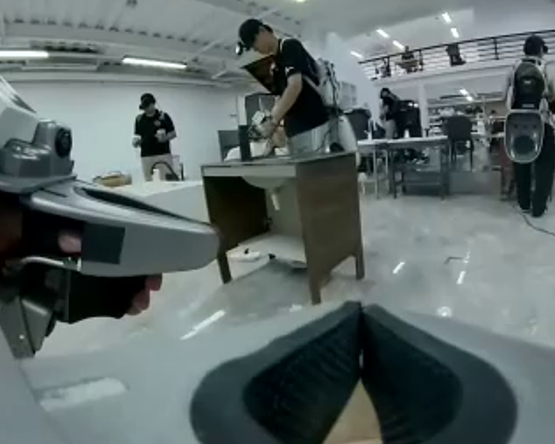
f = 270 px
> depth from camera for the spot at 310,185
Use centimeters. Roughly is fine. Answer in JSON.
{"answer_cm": 113}
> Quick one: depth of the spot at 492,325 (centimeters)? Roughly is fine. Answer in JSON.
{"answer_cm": 89}
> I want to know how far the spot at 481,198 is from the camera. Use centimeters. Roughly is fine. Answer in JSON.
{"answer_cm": 251}
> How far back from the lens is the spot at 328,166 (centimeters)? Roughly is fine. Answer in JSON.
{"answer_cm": 118}
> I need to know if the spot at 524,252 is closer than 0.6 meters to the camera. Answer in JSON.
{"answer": false}
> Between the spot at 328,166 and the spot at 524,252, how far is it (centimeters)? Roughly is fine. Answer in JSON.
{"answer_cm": 144}
